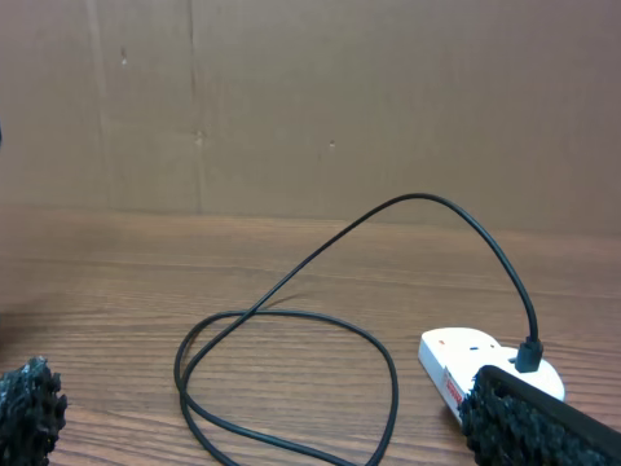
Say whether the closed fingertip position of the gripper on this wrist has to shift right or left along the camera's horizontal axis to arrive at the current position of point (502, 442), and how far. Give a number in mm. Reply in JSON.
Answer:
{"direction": "right", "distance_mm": 48}

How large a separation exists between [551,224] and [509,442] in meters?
0.629

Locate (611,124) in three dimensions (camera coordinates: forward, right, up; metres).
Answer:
(0.575, 0.384, 0.139)

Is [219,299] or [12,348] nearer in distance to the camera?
[12,348]

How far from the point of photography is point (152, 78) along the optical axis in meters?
0.560

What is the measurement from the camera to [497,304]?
45.4 centimetres

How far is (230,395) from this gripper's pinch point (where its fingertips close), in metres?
0.251

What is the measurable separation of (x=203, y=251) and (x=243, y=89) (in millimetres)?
227

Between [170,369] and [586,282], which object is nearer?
[170,369]

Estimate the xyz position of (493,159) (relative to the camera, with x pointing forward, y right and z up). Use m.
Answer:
(0.598, 0.248, 0.100)

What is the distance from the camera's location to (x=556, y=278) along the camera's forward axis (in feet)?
1.677

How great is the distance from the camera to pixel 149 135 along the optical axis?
592 mm

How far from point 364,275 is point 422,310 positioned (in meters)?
0.081

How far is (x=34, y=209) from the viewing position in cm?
62.5

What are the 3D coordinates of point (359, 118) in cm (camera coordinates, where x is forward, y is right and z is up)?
(57.9, 6.5, 15.6)

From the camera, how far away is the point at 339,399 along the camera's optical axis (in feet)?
1.070

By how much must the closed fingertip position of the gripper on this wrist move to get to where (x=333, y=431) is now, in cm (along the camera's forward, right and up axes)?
(20.6, 2.5, -10.6)

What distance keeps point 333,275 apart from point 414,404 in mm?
190

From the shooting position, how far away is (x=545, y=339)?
0.407 meters

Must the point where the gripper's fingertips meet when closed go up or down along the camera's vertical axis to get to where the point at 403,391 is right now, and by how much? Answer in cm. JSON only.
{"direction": "down", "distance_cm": 9.0}

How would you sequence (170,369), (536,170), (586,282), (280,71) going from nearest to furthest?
(170,369), (586,282), (280,71), (536,170)

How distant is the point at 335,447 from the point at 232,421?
0.075 metres

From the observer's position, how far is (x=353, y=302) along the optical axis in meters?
0.445

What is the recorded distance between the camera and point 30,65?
1.818 ft

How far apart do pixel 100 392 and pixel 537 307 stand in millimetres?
423

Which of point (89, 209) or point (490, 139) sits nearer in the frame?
point (490, 139)

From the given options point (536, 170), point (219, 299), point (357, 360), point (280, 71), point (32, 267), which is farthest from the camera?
point (536, 170)
